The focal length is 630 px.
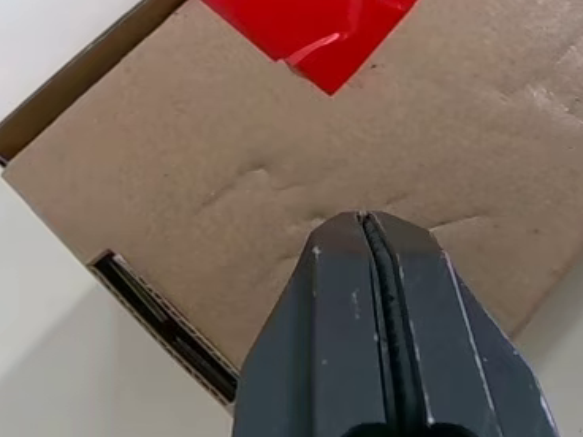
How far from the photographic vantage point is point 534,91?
0.11m

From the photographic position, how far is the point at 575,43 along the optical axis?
0.11 m

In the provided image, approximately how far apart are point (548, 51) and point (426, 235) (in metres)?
0.05

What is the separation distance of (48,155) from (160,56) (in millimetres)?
27

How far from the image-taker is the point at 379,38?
11.5 centimetres

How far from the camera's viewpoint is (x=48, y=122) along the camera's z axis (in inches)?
4.58

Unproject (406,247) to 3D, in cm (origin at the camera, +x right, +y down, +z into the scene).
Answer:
(1.5, 0.4, 8.1)

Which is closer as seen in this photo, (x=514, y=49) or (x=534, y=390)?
(x=534, y=390)

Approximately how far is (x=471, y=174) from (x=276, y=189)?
3.3 centimetres

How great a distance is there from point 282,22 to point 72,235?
0.179ft

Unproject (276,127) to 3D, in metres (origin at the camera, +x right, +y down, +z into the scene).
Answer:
(-0.003, -0.016, 0.110)

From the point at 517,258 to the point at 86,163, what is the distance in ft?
0.25

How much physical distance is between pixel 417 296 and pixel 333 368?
0.01m

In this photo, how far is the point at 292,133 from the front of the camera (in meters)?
0.11

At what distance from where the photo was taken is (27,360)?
6.52 inches

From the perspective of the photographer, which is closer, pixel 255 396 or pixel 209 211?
pixel 255 396

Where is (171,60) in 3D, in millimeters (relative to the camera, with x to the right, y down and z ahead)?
(-22, -29, 116)

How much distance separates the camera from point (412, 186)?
4.14 inches

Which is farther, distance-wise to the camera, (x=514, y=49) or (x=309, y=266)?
(x=514, y=49)

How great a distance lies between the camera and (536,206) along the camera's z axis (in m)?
0.10

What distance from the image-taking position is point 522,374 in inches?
2.48
